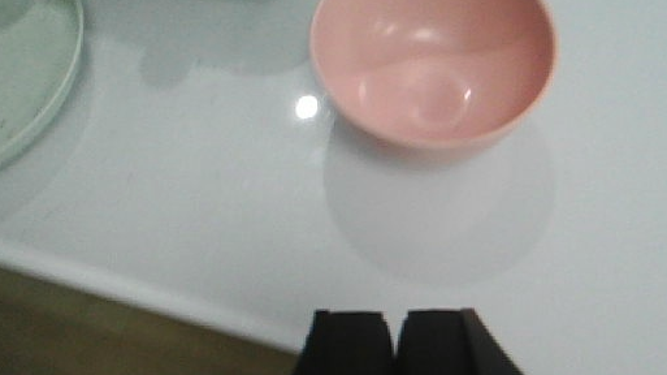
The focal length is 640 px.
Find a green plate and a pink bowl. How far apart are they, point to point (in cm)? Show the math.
Green plate: pixel (27, 12), depth ≈ 40.8 cm
Pink bowl: pixel (432, 41), depth ≈ 39.8 cm
Difference in the image plane ≈ 25.6 cm
Depth difference = 40.8 - 39.8 = 1.0 cm
Straight-line distance = √(difference in the image plane² + depth difference²) = √(25.6² + 1.0²) = 25.6 cm
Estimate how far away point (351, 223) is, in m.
0.359
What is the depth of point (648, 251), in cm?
35.6
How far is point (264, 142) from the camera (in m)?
0.380
